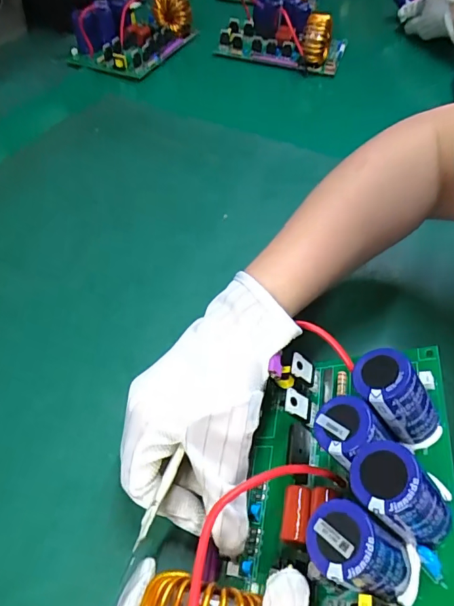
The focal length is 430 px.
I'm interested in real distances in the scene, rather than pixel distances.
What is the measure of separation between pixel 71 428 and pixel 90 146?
0.337 metres

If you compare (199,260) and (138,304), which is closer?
(138,304)

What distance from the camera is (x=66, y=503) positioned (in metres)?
0.281

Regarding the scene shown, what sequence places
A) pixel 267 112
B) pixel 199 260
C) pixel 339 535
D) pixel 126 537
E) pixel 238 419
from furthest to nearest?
pixel 267 112 → pixel 199 260 → pixel 126 537 → pixel 238 419 → pixel 339 535

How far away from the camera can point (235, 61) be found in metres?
0.657

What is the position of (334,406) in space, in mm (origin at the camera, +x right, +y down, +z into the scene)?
(54, 52, 214)

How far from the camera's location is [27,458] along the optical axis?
29.6cm

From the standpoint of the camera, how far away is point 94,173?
472 mm

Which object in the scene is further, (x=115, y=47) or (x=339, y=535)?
(x=115, y=47)

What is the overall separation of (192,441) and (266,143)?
0.390m

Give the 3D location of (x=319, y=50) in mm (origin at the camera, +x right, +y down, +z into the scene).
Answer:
(137, -371, 615)

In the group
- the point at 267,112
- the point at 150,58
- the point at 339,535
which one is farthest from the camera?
the point at 267,112

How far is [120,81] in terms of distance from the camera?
0.619 meters

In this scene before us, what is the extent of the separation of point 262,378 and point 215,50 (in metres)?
0.604

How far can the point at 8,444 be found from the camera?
30.1 cm

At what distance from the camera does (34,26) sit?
67.4 centimetres

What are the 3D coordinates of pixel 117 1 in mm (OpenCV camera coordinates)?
(-169, -463, 638)

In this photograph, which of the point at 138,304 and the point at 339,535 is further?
the point at 138,304

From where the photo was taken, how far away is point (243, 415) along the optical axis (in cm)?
23.0

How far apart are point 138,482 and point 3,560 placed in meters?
0.113

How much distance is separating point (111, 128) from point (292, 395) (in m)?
0.414

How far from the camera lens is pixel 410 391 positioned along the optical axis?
8.06 inches

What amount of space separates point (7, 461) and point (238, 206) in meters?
0.314
